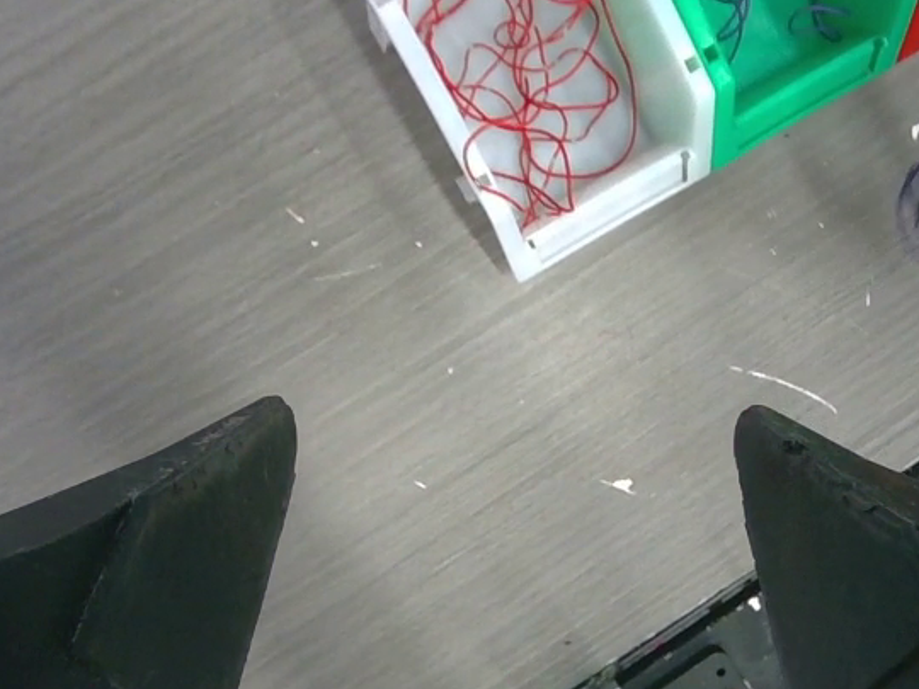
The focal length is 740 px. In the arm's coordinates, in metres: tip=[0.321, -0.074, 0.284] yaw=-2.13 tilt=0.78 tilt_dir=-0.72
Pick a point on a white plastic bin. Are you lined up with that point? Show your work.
White plastic bin: pixel (627, 193)
Where the gripper would land if it went straight down: (445, 302)
Gap right in the image ≈ 0.091 m
Gap up in the image ≈ 0.058 m
Image right, in the arm's axes = (cos(yaw), sin(yaw)) = (cos(-2.13), sin(-2.13)) = (-0.531, -0.848)
Image up, in the arm's axes = (-sin(yaw), cos(yaw)) = (0.848, -0.531)
Move = gap right × image right + gap up × image up = 0.091 × (-0.531, -0.848) + 0.058 × (0.848, -0.531) = (0.001, -0.108) m
Target = tip + move = (0.321, -0.074) + (0.001, -0.108) = (0.322, -0.182) m
Distance to move = √(0.001² + (-0.108)²) = 0.108 m
Lined up (within 0.02 m)? 0.108 ≥ 0.02, so no
